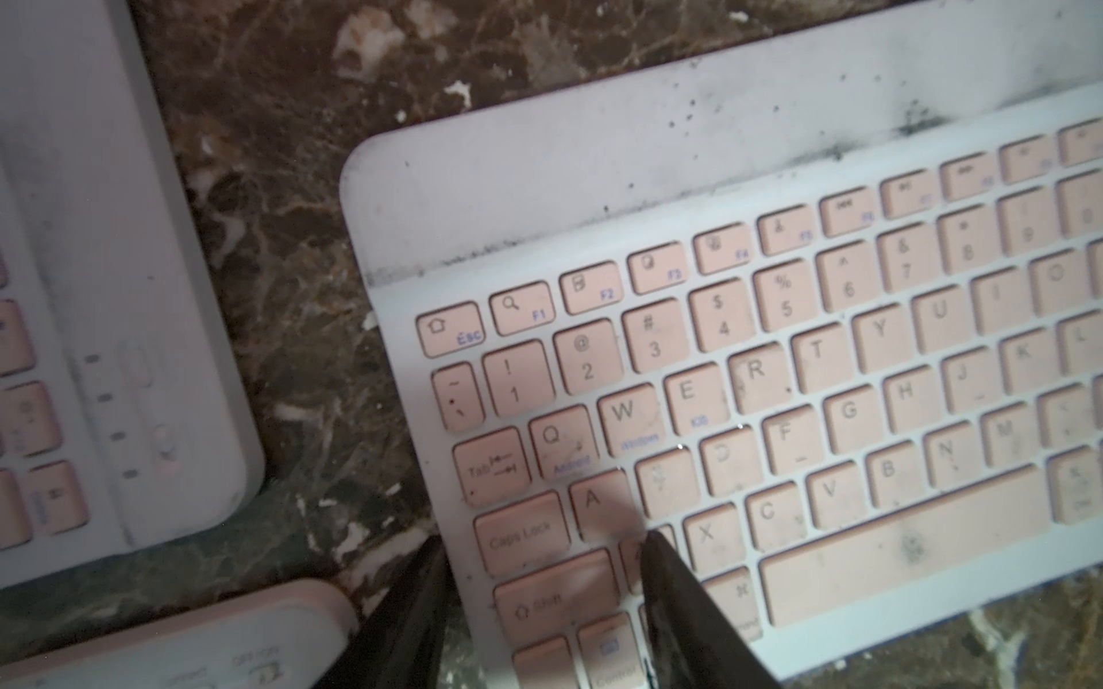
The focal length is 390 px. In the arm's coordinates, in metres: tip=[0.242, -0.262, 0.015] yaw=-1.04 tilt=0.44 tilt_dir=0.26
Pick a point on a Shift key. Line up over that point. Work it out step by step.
Shift key: at (569, 594)
Going straight down, the gripper lands at: (544, 554)
Gap right in the picture ≈ 0.005 m
Gap up in the picture ≈ -0.007 m
Picture right, in the arm's axes = (cos(yaw), sin(yaw)) = (cos(-1.04), sin(-1.04)) = (0.506, -0.862)
Picture up, in the arm's axes = (-sin(yaw), cos(yaw)) = (0.862, 0.506)
Move = gap right × picture right + gap up × picture up = 0.005 × (0.506, -0.862) + (-0.007) × (0.862, 0.506) = (-0.004, -0.008) m
New position = tip + move = (0.242, -0.262) + (-0.004, -0.008) = (0.238, -0.270) m
Distance to move = √((-0.004)² + (-0.008)²) = 0.009 m
Lined up before the move (within 0.02 m)? 0.009 < 0.02, so yes
